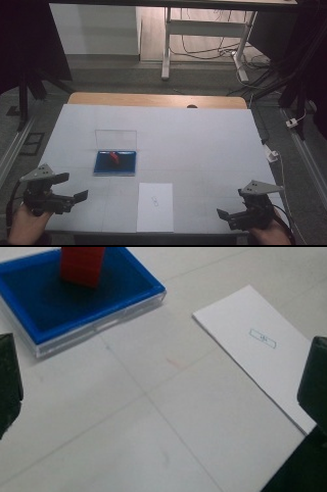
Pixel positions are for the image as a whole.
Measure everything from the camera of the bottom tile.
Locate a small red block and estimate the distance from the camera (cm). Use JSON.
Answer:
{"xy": [82, 258], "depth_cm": 21.6}

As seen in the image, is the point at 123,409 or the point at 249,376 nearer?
the point at 123,409

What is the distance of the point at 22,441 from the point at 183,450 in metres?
0.110

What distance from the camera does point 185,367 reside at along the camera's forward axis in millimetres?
249

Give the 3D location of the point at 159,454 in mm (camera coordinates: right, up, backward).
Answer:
(-3, -60, -199)

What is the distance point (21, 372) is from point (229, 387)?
17.0cm

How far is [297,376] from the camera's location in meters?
0.289

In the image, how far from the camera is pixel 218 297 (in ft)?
1.035

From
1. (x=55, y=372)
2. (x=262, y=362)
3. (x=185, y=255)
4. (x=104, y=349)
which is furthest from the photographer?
(x=185, y=255)

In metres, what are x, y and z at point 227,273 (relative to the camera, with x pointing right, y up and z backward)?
(0.076, 0.115, -0.345)

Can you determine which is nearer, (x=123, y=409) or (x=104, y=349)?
(x=123, y=409)

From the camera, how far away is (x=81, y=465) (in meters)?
0.177

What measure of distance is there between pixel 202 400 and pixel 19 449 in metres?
0.141

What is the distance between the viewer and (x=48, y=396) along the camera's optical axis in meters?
0.194

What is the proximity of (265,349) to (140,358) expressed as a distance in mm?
135

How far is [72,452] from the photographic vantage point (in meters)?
0.179

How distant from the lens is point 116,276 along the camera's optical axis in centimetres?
26.0

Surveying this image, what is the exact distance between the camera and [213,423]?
228 mm
